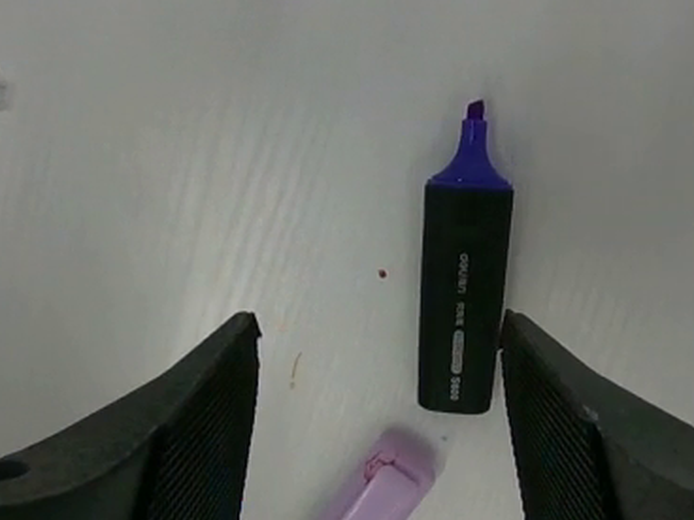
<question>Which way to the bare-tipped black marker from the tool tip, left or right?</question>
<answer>right</answer>
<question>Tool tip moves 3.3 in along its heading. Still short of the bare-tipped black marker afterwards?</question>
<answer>No.</answer>
